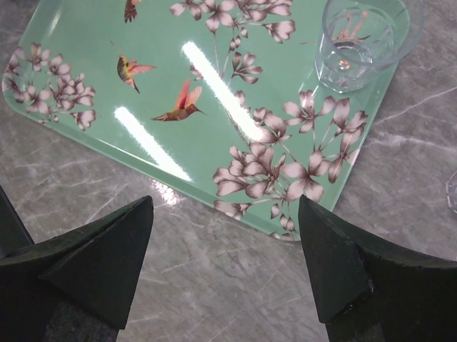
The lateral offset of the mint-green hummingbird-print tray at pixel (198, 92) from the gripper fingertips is 4 centimetres left.
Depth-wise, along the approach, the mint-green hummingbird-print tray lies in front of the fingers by 21 centimetres.
